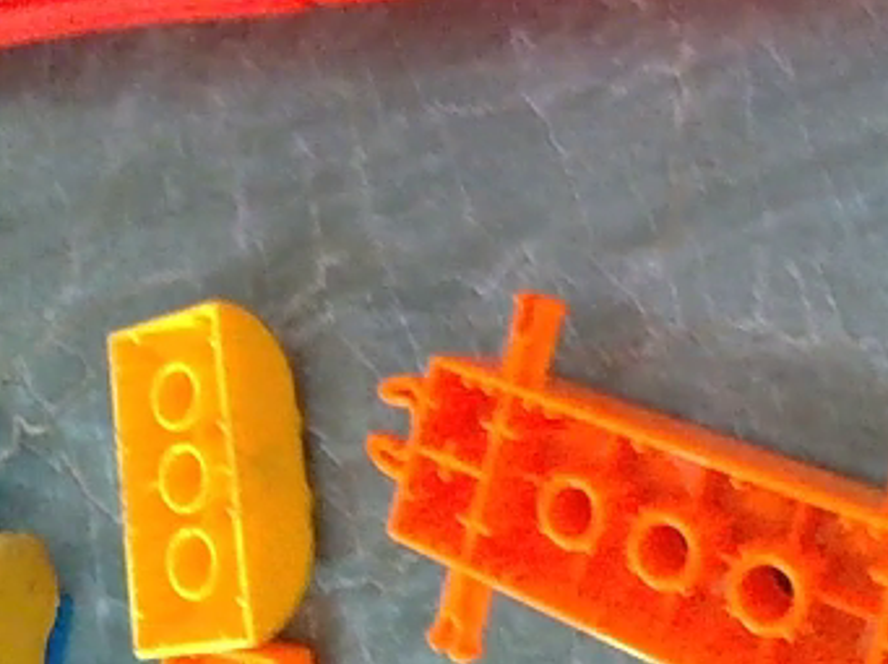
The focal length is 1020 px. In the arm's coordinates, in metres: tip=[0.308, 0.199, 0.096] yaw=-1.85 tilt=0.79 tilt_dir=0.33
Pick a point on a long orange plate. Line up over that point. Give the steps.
Long orange plate: at (722, 563)
Where the gripper would land: (790, 507)
Error right in the image ≈ -0.010 m
Error up in the image ≈ -0.008 m
Image right, in the arm's axes = (cos(yaw), sin(yaw)) = (cos(-1.85), sin(-1.85)) = (-0.276, -0.961)
Image up, in the arm's axes = (-sin(yaw), cos(yaw)) = (0.961, -0.276)
Move = error right × image right + error up × image up = -0.010 × (-0.276, -0.961) + (-0.008) × (0.961, -0.276) = (-0.005, 0.012) m
Goal = tip + move = (0.308, 0.199) + (-0.005, 0.012) = (0.303, 0.211) m
Length of the move = √((-0.005)² + 0.012²) = 0.013 m
Lined up before the move (within 0.02 m)? 0.013 < 0.02, so yes
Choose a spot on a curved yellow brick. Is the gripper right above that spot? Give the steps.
Curved yellow brick: at (204, 470)
Where the gripper would land: (790, 507)
Error right in the image ≈ -0.113 m
Error up in the image ≈ 0.001 m
Image right, in the arm's axes = (cos(yaw), sin(yaw)) = (cos(-1.85), sin(-1.85)) = (-0.276, -0.961)
Image up, in the arm's axes = (-sin(yaw), cos(yaw)) = (0.961, -0.276)
Move = error right × image right + error up × image up = -0.113 × (-0.276, -0.961) + 0.001 × (0.961, -0.276) = (0.032, 0.108) m
Goal = tip + move = (0.308, 0.199) + (0.032, 0.108) = (0.340, 0.307) m
Length of the move = √(0.032² + 0.108²) = 0.113 m
Lined up (within 0.02 m)? 0.113 ≥ 0.02, so no
